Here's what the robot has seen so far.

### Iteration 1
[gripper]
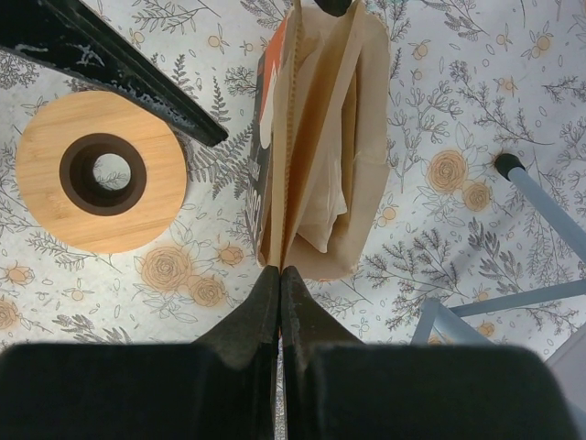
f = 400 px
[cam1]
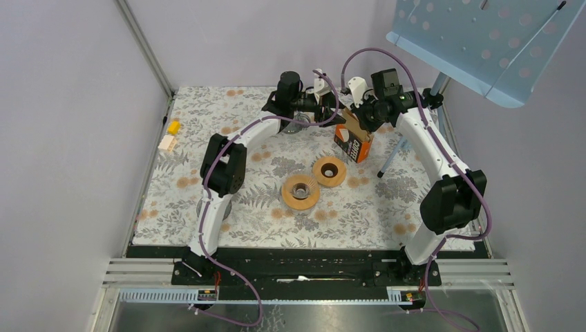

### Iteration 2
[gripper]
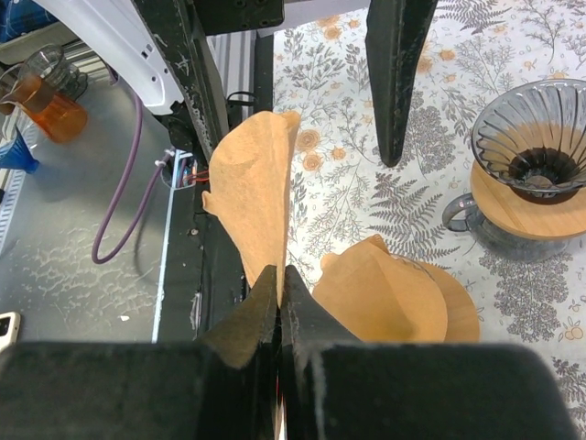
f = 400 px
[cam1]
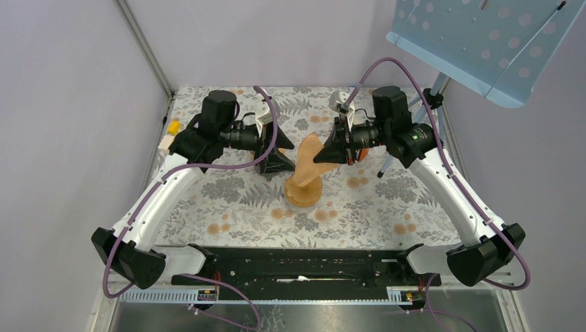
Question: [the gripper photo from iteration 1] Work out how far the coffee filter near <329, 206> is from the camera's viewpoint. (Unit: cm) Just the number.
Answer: 21.8

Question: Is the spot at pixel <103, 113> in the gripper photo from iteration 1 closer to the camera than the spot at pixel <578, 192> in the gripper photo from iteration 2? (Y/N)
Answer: Y

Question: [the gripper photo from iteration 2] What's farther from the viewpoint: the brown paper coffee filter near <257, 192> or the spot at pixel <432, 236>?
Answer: spot at pixel <432, 236>

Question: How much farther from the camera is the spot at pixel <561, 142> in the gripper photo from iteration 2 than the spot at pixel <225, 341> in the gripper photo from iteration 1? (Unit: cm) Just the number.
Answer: 28.1

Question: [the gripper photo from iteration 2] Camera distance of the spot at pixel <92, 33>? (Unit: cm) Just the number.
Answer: 40.6

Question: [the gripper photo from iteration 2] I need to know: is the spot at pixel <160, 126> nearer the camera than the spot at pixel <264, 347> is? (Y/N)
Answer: N

